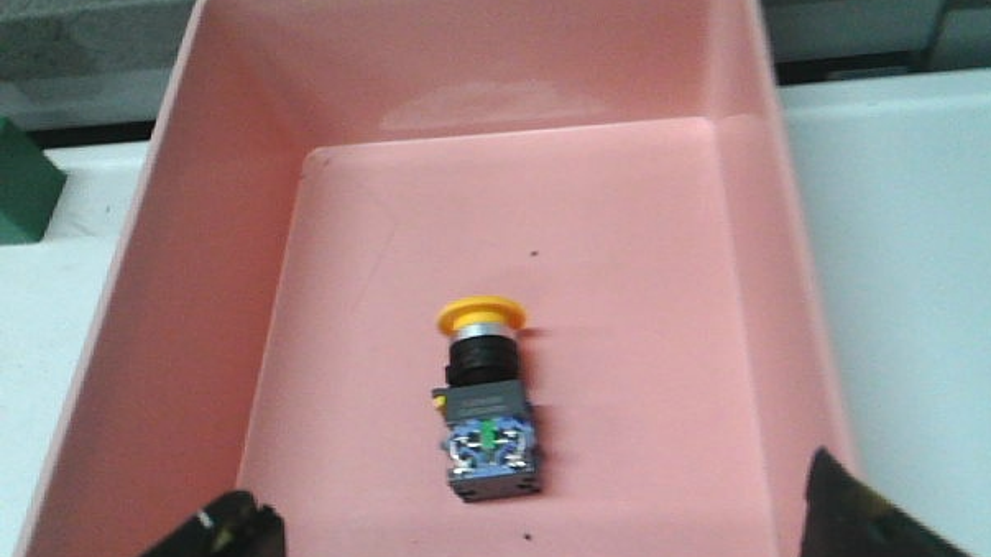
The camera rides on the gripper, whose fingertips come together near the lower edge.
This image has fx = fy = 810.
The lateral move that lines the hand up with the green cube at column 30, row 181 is 26.7 centimeters to the left.
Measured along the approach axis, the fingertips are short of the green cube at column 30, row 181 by 33.4 centimeters.
